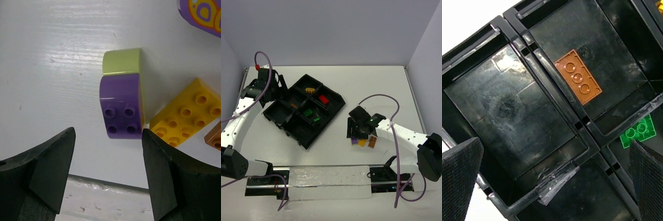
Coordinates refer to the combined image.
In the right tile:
> Would moving the gripper 230 mm in its pointing direction leave it still before the tray at (463, 58)? Reply YES or NO.
NO
> Is the tray at (463, 58) sitting left or right of the fingertips? Tell me briefly.
Pretty sure it's left.
